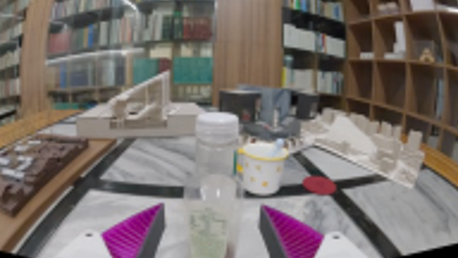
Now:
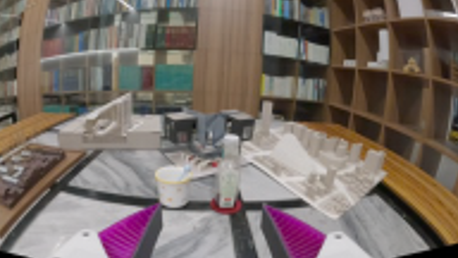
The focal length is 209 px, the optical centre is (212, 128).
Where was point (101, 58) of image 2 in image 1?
[113, 51]
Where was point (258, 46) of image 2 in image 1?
[278, 39]
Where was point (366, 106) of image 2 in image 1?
[384, 97]
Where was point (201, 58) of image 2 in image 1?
[221, 50]
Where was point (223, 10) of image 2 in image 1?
[241, 2]
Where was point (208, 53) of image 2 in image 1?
[229, 45]
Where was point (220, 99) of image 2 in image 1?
hidden
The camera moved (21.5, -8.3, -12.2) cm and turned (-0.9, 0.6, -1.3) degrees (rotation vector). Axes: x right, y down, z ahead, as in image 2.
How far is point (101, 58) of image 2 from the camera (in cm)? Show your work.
Same point in image 1: (113, 51)
Lens distortion: too large to triangulate
Depth ≈ 220.2 cm
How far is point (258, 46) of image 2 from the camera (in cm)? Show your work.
Same point in image 1: (278, 39)
Lens distortion: too large to triangulate
Depth ≈ 221.4 cm
